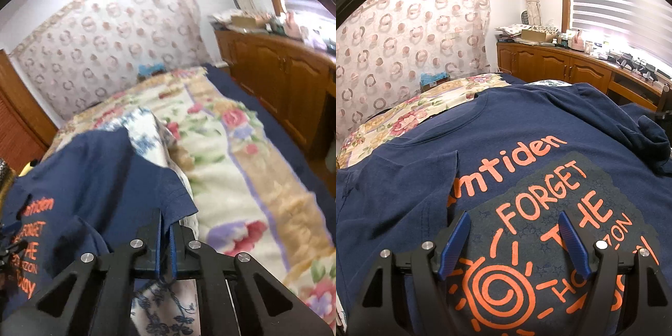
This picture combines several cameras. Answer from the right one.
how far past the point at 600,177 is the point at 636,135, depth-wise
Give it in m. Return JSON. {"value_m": 0.023}
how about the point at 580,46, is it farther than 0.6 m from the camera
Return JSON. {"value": true}
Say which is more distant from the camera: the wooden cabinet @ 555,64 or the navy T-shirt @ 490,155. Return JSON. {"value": "wooden cabinet"}
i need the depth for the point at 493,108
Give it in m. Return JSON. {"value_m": 0.227}
